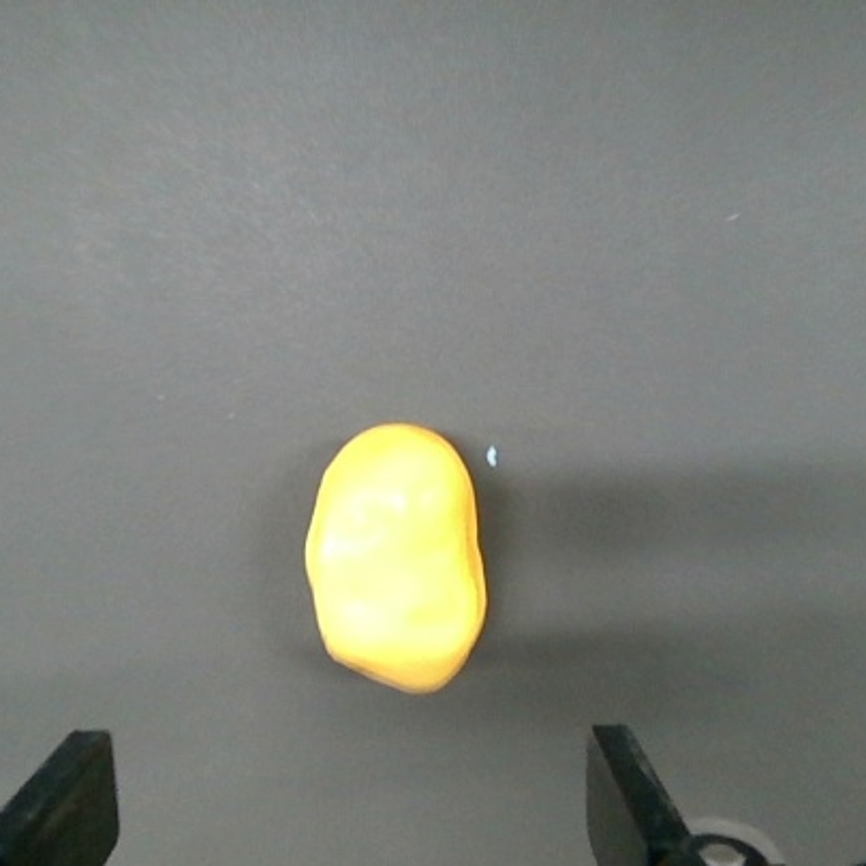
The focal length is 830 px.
<question>Grasp planning: width of the potato? Roughly is fine.</question>
<answer>Roughly 60 millimetres.</answer>
<question>Before I go further, how long is the potato? Roughly is fine.</question>
<answer>Roughly 92 millimetres.</answer>
